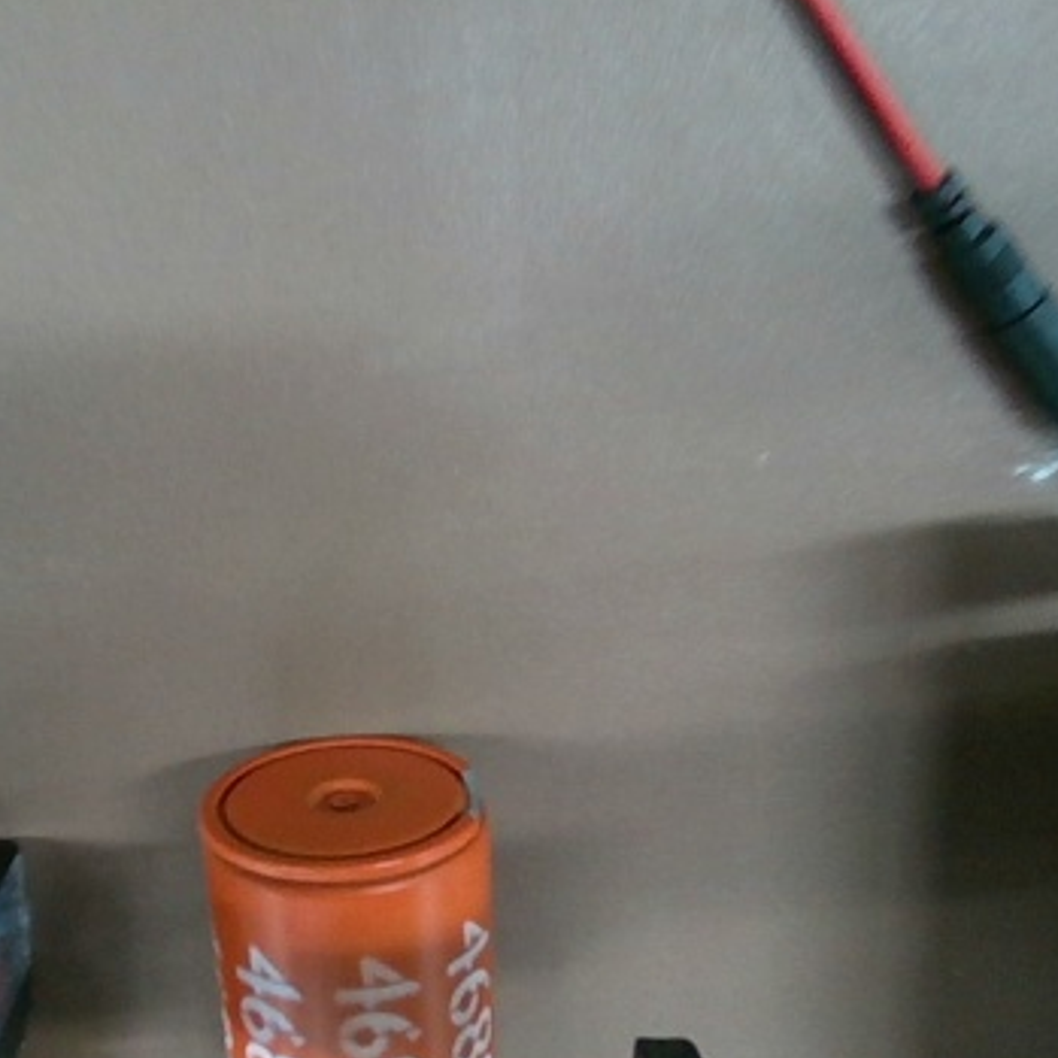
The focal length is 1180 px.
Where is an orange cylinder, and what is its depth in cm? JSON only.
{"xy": [347, 847], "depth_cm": 17.3}
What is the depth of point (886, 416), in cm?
18.9
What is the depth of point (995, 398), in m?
0.188
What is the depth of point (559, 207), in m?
0.177
